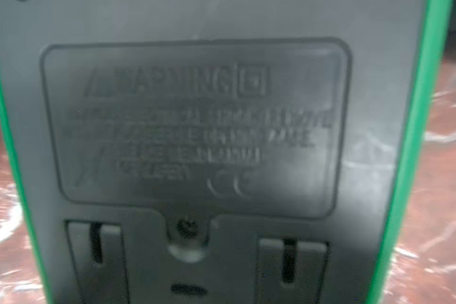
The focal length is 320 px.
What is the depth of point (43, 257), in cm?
7.3
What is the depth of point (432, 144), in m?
0.146
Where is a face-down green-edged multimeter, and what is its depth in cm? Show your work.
Position in the image: (208, 186)
Edge pixels: (13, 168), (414, 168)
Apparent span = 414 - 13 = 401 px
Actual span ~ 7.8 cm
Distance from the camera = focal length * actual span / apparent span = 320 * 7.8 / 401 = 6.2 cm
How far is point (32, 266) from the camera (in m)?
0.171
